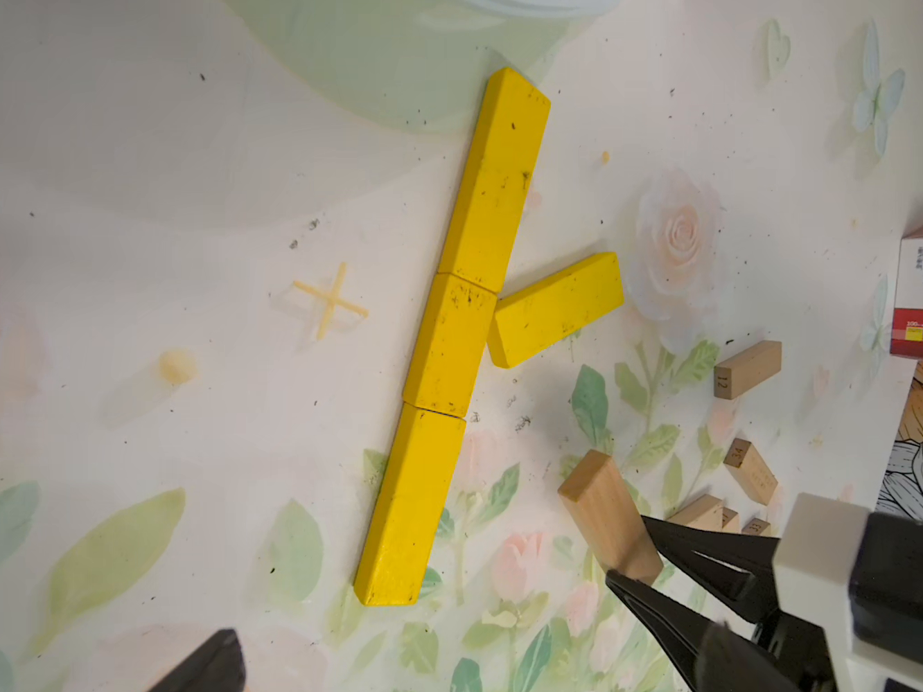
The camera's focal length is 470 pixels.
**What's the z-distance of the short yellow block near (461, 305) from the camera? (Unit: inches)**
Roughly 8.5 inches

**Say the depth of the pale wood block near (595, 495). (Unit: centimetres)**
Roughly 22.9 centimetres

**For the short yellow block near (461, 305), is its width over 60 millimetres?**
No

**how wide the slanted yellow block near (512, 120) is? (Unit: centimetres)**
Roughly 3.2 centimetres

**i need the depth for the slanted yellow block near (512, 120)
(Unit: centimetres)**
Roughly 21.5 centimetres

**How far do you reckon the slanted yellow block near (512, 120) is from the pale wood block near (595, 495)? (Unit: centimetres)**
Roughly 17.1 centimetres

